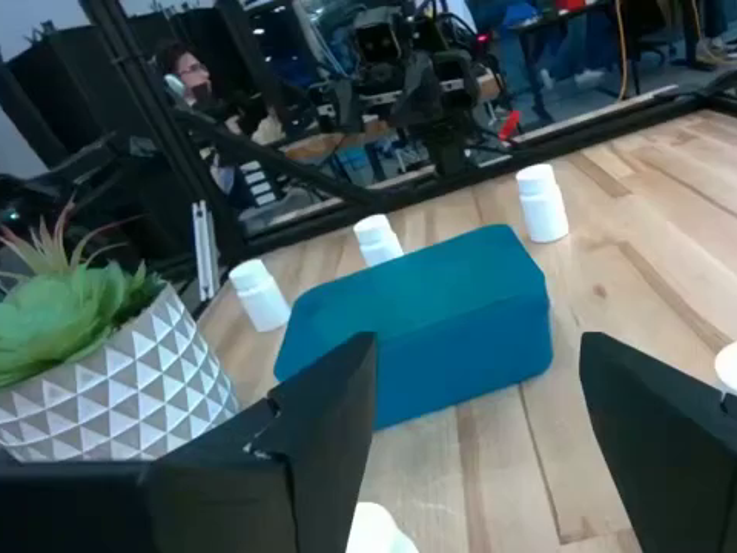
### If the camera focused exactly on the green plant near x=68, y=306, would the bottle near x=258, y=294 be blurred because it lies behind the focus or in front of the focus?
(A) behind the focus
(B) in front of the focus
A

### Would lifting the green plant near x=68, y=306 straight up in the picture leave it on the right side of the image?
(A) yes
(B) no
B

### Sweeping sideways from the photo's centre, which direction gets you to the green plant near x=68, y=306 before you hit the edge, right or left?
(A) right
(B) left
B

